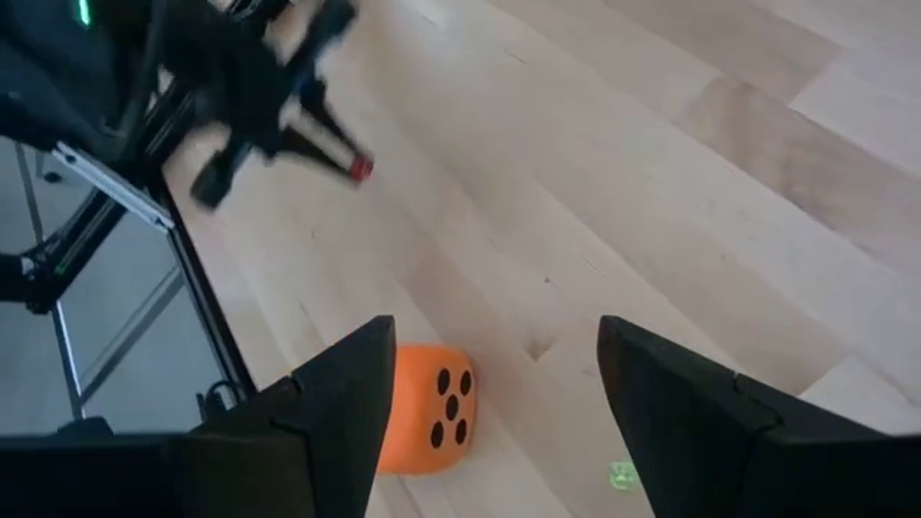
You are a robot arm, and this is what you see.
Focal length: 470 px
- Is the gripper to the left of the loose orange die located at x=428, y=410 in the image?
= No.
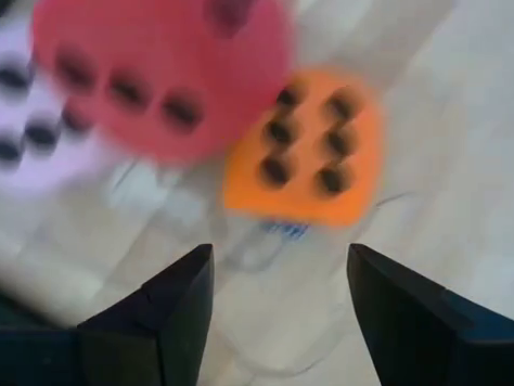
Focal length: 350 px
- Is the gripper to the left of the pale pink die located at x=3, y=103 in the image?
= No.
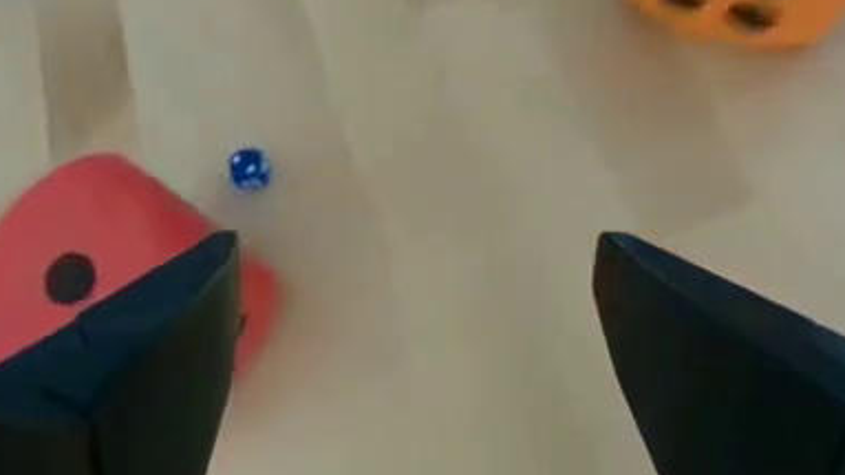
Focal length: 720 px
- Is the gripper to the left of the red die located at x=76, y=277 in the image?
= No.
